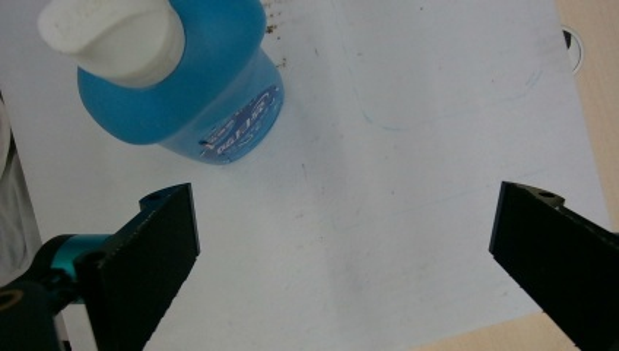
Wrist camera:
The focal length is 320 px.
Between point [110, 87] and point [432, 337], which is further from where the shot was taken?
Point [432, 337]
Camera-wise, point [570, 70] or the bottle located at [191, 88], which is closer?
The bottle located at [191, 88]
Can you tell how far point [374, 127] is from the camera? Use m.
Roughly 0.288 m
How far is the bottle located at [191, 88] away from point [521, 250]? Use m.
Roughly 0.118 m
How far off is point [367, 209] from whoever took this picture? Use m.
Roughly 0.287 m
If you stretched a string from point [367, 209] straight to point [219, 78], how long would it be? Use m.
Roughly 0.198 m
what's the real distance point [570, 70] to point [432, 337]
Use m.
Roughly 0.278 m
